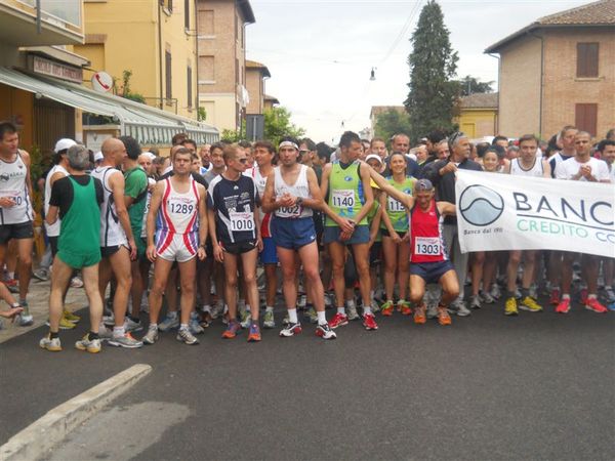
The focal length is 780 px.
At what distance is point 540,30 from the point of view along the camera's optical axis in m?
48.8

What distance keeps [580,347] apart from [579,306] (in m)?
2.10

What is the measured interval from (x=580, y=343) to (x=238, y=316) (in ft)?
12.6

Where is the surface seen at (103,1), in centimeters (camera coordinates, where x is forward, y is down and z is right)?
(2698, -797, -711)

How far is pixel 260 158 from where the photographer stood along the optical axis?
29.2 ft

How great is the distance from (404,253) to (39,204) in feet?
23.5

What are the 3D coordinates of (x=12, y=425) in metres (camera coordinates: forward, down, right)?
(5.31, 1.34, -2.02)

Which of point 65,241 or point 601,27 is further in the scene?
point 601,27

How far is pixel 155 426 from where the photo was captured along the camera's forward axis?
543 centimetres

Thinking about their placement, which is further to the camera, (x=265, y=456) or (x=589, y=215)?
(x=589, y=215)

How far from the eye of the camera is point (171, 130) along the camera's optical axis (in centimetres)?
2019

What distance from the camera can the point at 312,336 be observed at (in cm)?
825

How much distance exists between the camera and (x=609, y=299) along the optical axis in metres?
9.70

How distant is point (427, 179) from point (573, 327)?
7.59 feet

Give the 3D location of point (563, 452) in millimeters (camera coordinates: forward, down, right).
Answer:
(4816, 1377, 1587)

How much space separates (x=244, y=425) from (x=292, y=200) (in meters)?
3.19

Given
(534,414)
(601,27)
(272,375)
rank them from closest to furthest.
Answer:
(534,414) < (272,375) < (601,27)

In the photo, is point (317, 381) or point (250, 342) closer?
point (317, 381)

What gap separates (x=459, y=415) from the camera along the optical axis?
5.54m

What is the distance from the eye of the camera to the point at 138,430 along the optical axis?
5.37m

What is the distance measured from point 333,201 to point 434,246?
4.17 feet

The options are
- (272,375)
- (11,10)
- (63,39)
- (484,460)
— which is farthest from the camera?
(63,39)

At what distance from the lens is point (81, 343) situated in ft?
24.9
